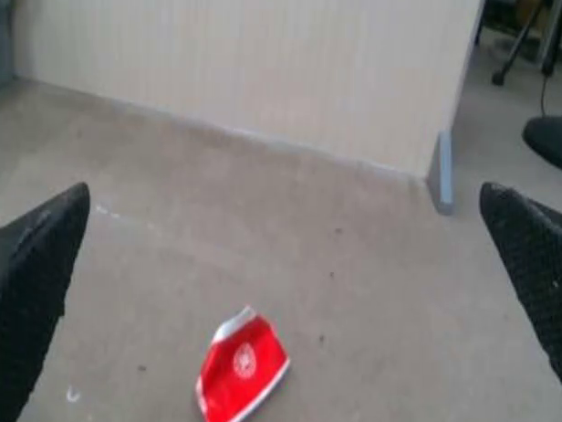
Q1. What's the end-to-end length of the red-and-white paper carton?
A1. approximately 14.7 centimeters

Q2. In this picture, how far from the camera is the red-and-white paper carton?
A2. approximately 64.9 centimeters

